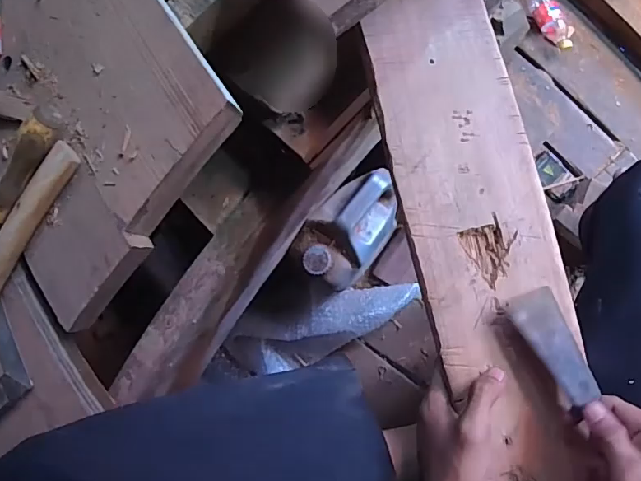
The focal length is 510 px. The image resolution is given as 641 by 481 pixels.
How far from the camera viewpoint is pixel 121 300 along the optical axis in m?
1.033

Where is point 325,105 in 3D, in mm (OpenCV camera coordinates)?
(-1, -130, 483)

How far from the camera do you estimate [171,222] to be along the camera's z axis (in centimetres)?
101.8

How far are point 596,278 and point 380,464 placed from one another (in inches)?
9.91

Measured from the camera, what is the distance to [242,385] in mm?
398

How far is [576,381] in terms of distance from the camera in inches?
13.00

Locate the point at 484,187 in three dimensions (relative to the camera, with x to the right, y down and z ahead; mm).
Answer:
(128, -44, 390)

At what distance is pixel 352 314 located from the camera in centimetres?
92.4

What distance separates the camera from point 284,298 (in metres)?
0.935

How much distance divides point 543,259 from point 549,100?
69.7cm

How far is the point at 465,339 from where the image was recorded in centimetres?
37.4

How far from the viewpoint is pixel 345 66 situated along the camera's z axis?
1.566 ft

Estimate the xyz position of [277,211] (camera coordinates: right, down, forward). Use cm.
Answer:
(-4.9, -3.2, 56.9)

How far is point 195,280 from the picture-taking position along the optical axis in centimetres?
57.6
